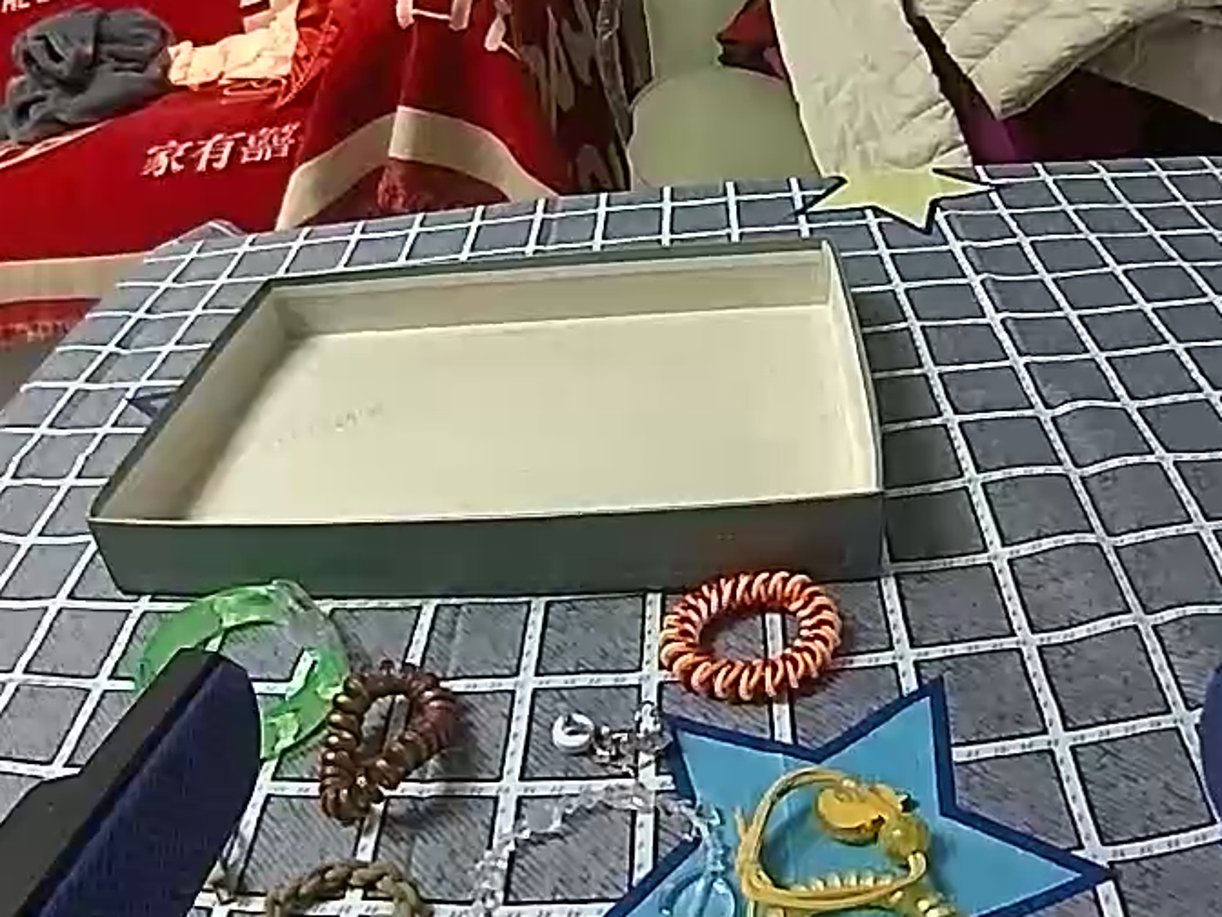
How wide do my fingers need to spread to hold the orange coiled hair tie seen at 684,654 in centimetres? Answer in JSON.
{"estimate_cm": 5.5}
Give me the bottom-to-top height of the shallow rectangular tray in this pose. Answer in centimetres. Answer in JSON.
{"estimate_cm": 3.5}
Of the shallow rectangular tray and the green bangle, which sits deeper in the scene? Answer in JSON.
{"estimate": "shallow rectangular tray"}
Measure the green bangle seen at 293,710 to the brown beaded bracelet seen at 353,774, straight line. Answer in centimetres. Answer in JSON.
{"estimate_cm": 4.4}
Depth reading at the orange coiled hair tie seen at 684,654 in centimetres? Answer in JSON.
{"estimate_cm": 33.4}
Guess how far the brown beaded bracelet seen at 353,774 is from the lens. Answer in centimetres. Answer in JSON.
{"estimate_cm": 29.7}
